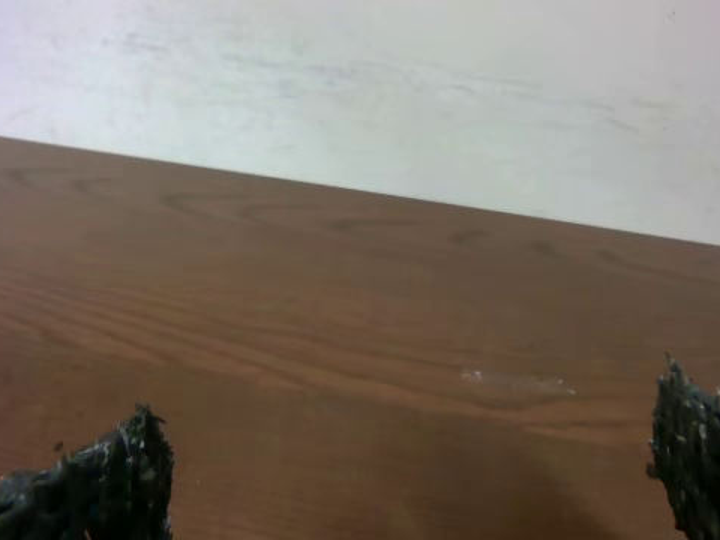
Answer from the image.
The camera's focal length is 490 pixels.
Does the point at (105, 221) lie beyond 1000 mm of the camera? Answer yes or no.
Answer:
No.
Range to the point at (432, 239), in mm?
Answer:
Approximately 529 mm.
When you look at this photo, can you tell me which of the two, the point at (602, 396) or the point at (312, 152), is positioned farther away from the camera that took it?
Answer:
The point at (312, 152).
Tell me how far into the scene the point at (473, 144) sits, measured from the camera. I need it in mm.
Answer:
Approximately 567 mm.
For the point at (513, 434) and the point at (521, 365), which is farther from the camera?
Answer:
The point at (521, 365).
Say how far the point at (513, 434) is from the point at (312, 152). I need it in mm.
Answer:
Approximately 425 mm.
